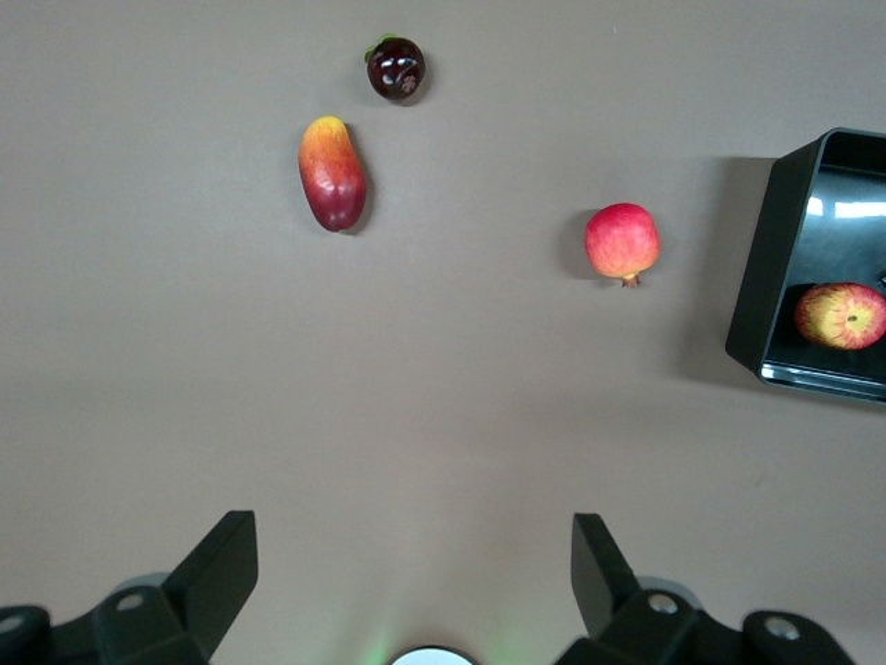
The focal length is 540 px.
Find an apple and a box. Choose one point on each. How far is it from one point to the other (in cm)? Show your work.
Apple: pixel (841, 315), depth ≈ 53.4 cm
Box: pixel (820, 234), depth ≈ 58.5 cm
Gap in the image plane ≈ 9.2 cm
Depth gap = 58.5 - 53.4 = 5.1 cm
Straight-line distance = sqrt(gap in the image plane^2 + depth gap^2) = sqrt(9.2^2 + 5.1^2) = 10.5 cm
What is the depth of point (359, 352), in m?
0.653
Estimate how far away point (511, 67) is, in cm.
58.1
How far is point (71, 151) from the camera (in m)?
0.636
